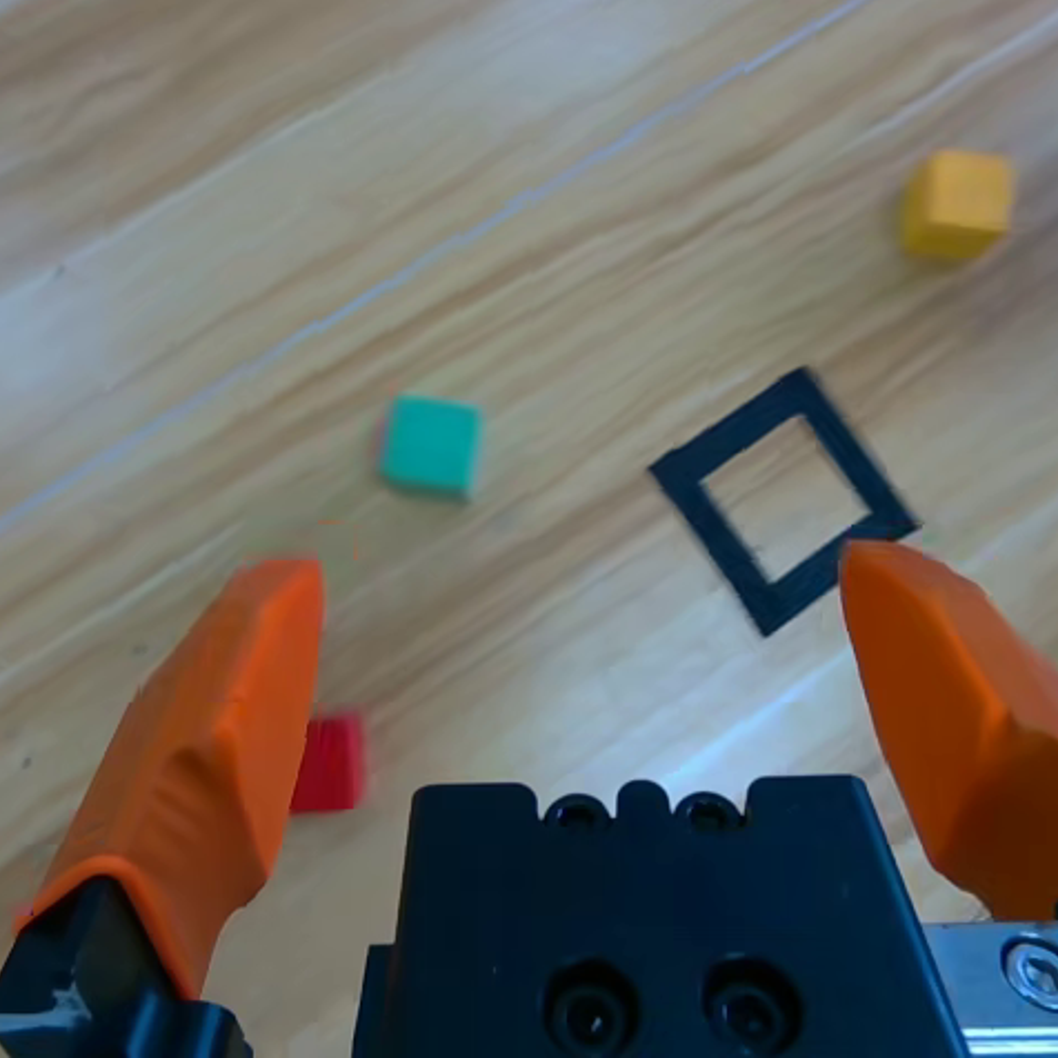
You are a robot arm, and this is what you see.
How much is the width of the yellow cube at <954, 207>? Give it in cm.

Approximately 5 cm.

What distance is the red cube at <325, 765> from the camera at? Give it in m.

Approximately 0.38 m.

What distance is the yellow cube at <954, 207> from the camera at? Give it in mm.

Its depth is about 425 mm.

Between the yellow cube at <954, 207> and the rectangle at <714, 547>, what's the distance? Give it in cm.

Just about 20 cm.

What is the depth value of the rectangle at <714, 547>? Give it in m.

The camera is 0.44 m from the rectangle at <714, 547>.

